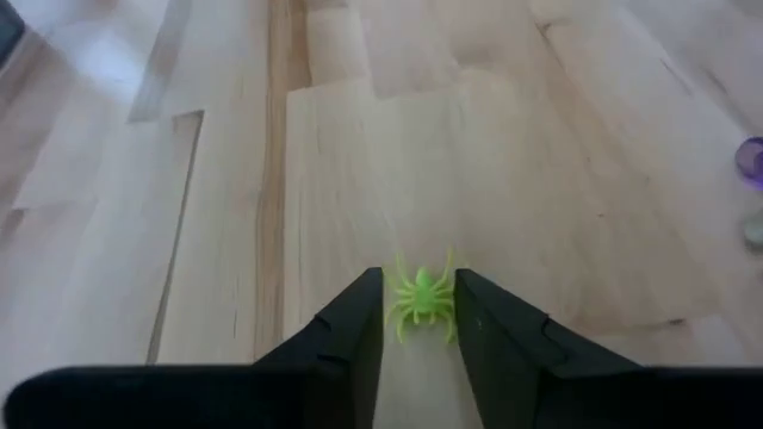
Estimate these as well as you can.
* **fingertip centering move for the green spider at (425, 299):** right: 0.1 inches / down: 0.5 inches
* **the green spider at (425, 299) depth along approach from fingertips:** 0.4 inches
